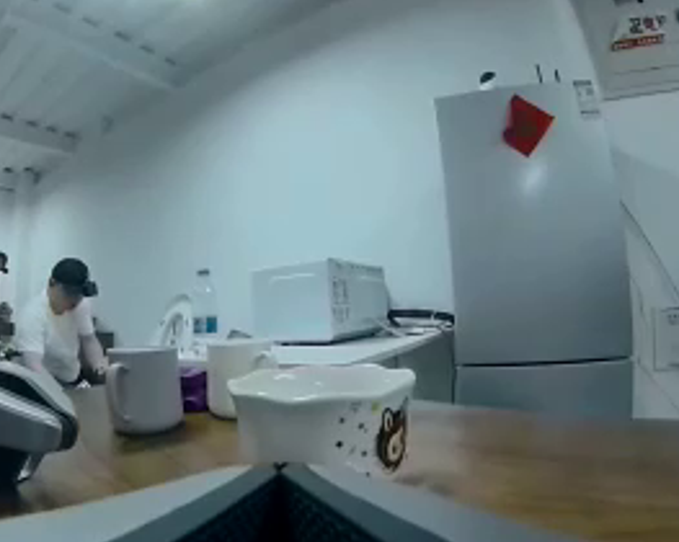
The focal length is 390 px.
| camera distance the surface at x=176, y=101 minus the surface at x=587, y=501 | 2.54 m |
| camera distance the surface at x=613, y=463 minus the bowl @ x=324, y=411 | 0.08 m |
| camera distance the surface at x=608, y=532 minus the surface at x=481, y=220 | -0.94 m |
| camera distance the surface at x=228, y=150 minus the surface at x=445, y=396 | 0.99 m |
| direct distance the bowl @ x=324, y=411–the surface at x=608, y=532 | 0.16 m |
